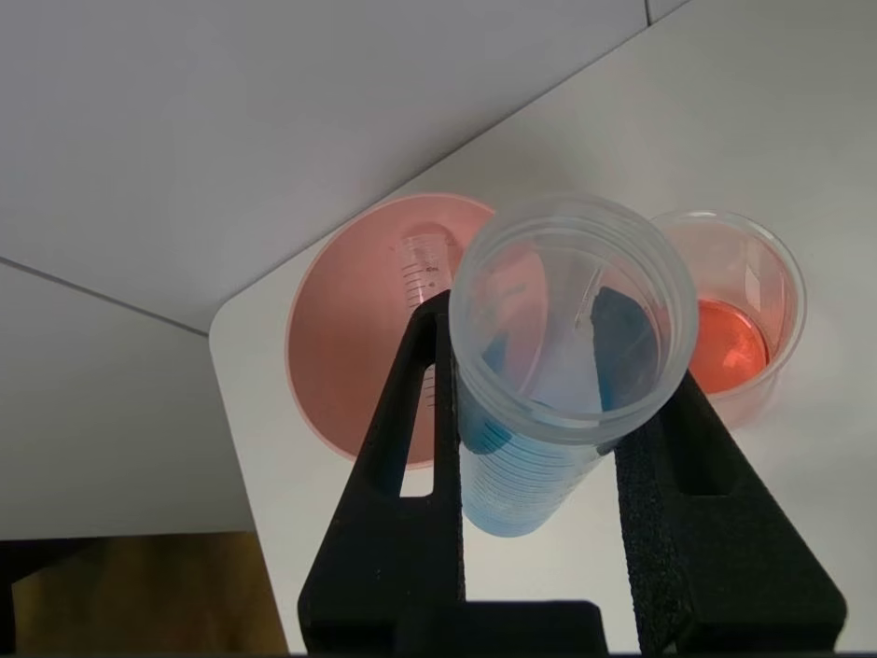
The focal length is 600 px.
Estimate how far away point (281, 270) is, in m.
0.455
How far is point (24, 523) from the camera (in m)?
0.645
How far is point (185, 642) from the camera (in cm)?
130.1
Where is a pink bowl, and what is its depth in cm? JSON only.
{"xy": [350, 314], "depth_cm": 37.0}
